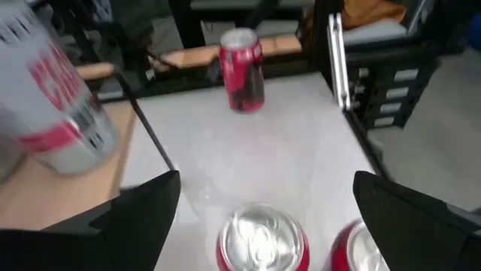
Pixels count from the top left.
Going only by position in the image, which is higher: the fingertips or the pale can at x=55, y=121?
the pale can at x=55, y=121
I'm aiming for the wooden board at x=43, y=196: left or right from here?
left
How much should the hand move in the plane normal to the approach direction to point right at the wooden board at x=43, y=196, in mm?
151 mm left / 42 mm down
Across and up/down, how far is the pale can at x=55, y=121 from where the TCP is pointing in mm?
124 mm left / 14 mm up
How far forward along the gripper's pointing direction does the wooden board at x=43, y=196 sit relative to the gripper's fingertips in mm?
roughly 49 mm
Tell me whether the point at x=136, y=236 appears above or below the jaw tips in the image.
below
